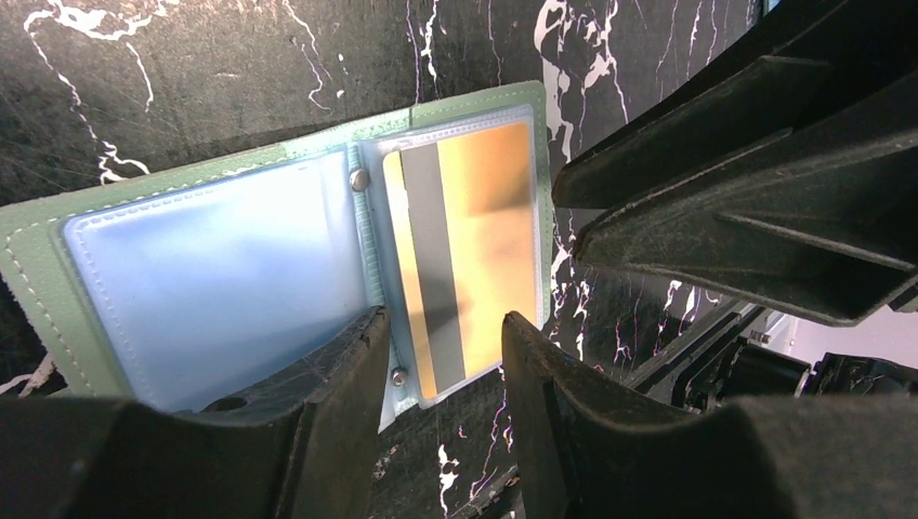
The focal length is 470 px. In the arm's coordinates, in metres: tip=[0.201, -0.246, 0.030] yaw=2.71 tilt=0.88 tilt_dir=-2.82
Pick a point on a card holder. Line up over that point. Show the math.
Card holder: pixel (215, 276)
Spot straight below the gripper: (438, 317)
Offset right in the image: about -0.062 m
Offset up in the image: about 0.027 m
Image right, in the arm's axes = (cos(yaw), sin(yaw)) = (cos(2.71), sin(2.71)) = (-0.908, 0.418)
Image up, in the arm's axes = (-sin(yaw), cos(yaw)) = (-0.418, -0.908)
Move = offset right * image right + offset up * image up = -0.062 * (-0.908, 0.418) + 0.027 * (-0.418, -0.908) = (0.045, -0.050) m
New position = tip + move = (0.201, -0.246) + (0.045, -0.050) = (0.246, -0.296) m
Length of the move = sqrt(0.045^2 + (-0.050)^2) = 0.067 m
Lined up to begin with (within 0.02 m)? 0.067 >= 0.02, so no
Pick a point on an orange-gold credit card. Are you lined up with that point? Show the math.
Orange-gold credit card: pixel (476, 237)
Spot straight below the gripper: (438, 317)
Offset right in the image: about 0.016 m
Offset up in the image: about 0.024 m
Image right, in the arm's axes = (cos(yaw), sin(yaw)) = (cos(2.71), sin(2.71)) = (-0.908, 0.418)
Image up, in the arm's axes = (-sin(yaw), cos(yaw)) = (-0.418, -0.908)
Move = offset right * image right + offset up * image up = 0.016 * (-0.908, 0.418) + 0.024 * (-0.418, -0.908) = (-0.025, -0.015) m
New position = tip + move = (0.201, -0.246) + (-0.025, -0.015) = (0.176, -0.261) m
Length of the move = sqrt((-0.025)^2 + (-0.015)^2) = 0.029 m
Lined up (within 0.02 m)? 0.029 >= 0.02, so no
